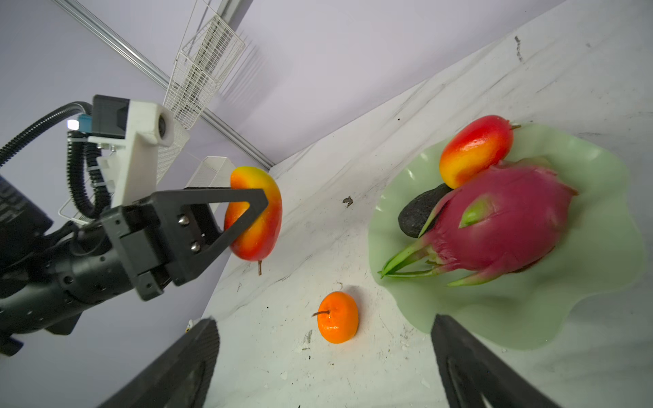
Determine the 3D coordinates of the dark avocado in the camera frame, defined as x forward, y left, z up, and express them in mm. (285, -114, -22)
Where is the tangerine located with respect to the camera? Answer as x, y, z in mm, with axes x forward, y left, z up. (311, -19, -148)
